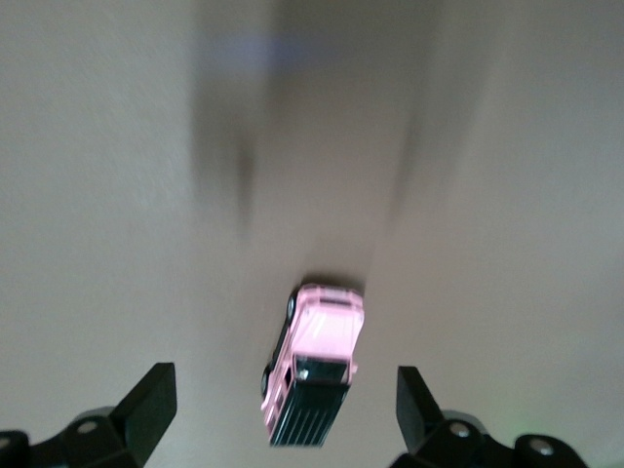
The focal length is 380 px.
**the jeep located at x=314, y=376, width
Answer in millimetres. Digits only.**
64

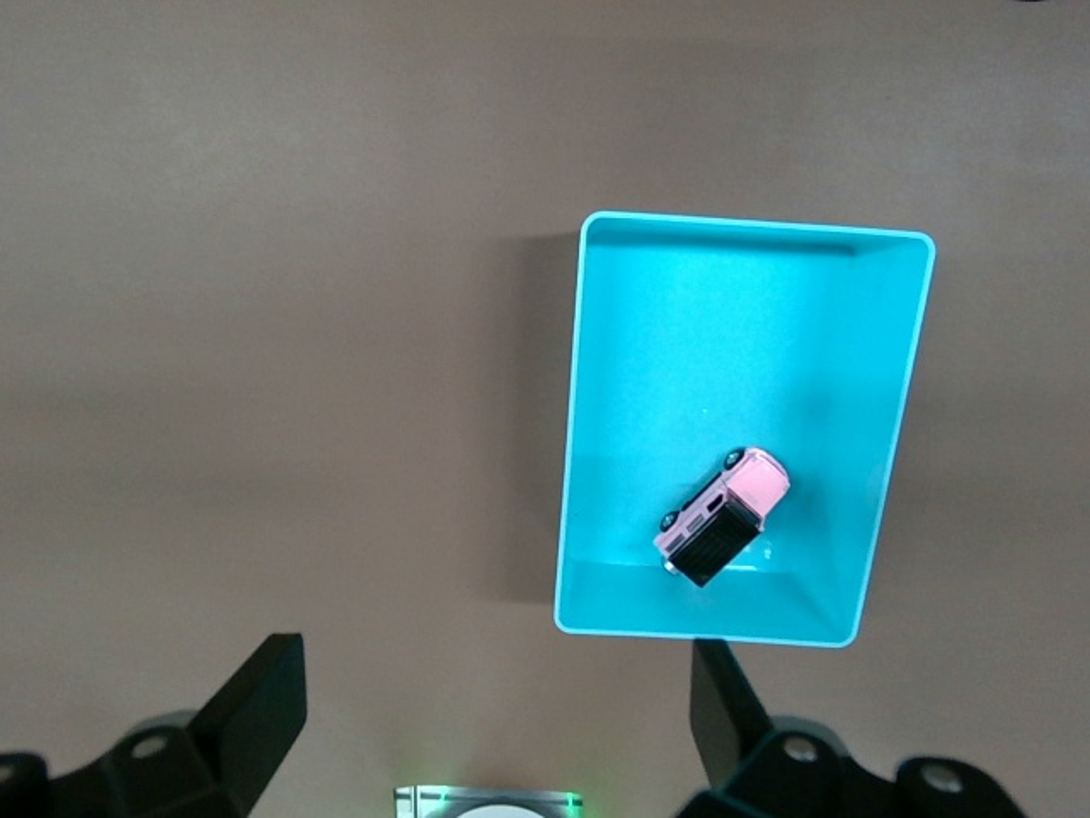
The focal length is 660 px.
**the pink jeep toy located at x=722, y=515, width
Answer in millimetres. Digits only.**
60

